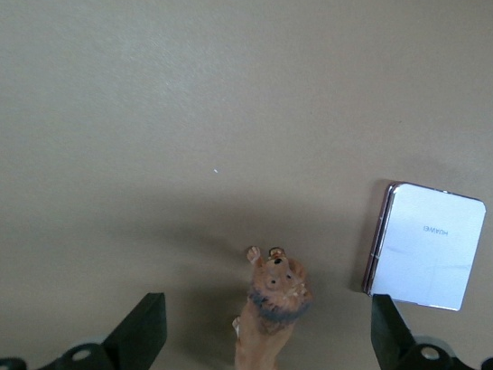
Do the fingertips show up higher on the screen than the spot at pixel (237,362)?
yes
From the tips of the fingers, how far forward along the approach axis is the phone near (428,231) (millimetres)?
around 86 millimetres
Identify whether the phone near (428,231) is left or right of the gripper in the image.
right
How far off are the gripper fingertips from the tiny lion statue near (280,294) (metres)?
around 0.011 metres
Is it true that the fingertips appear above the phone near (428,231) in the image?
no
